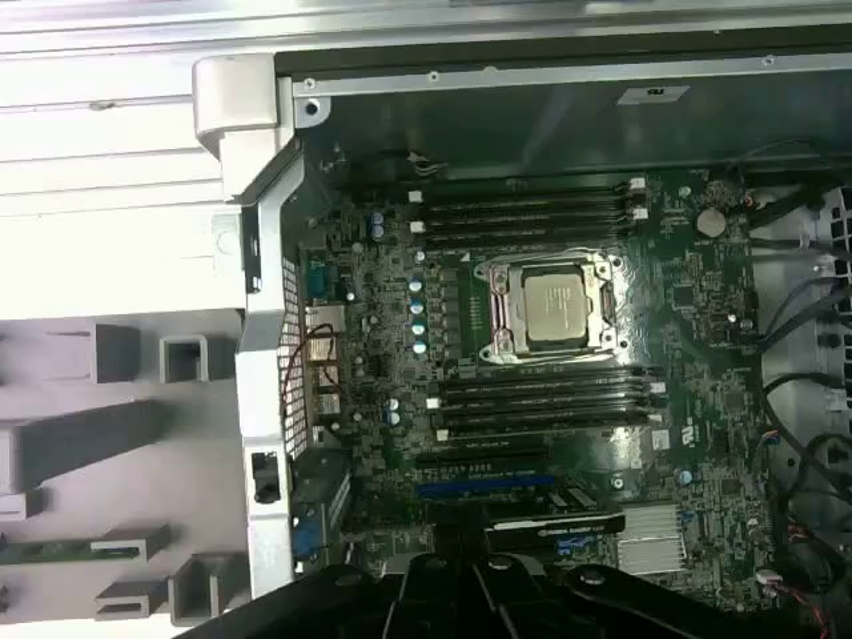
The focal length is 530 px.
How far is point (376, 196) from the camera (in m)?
0.36
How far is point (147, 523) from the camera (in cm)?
35.9
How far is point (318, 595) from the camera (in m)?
0.10
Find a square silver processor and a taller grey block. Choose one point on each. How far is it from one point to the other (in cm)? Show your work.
Square silver processor: at (554, 298), depth ≈ 35.3 cm
Taller grey block: at (40, 449), depth ≈ 24.3 cm
Offset in the image plane ≈ 27.6 cm
Depth offset = 35.3 - 24.3 = 11.0 cm
Straight-line distance = √(offset in the image plane² + depth offset²) = √(27.6² + 11.0²) = 29.7 cm
